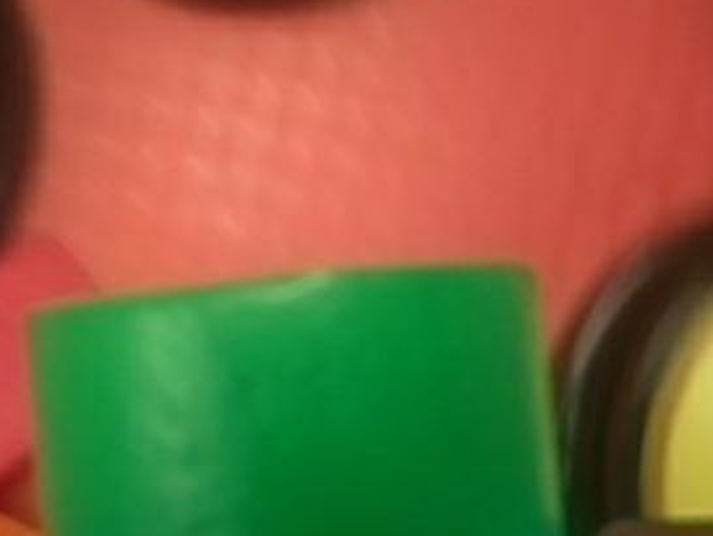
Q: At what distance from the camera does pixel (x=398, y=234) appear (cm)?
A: Looks like 14.9 cm.
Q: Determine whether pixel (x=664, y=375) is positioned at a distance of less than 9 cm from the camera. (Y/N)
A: N.
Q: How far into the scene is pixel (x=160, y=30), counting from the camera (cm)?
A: Somewhere near 14.7 cm.
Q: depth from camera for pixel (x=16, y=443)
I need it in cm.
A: I'd estimate 13.2 cm.
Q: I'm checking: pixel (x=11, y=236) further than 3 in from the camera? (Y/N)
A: Y.
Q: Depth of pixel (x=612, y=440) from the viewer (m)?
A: I'd estimate 0.124 m.
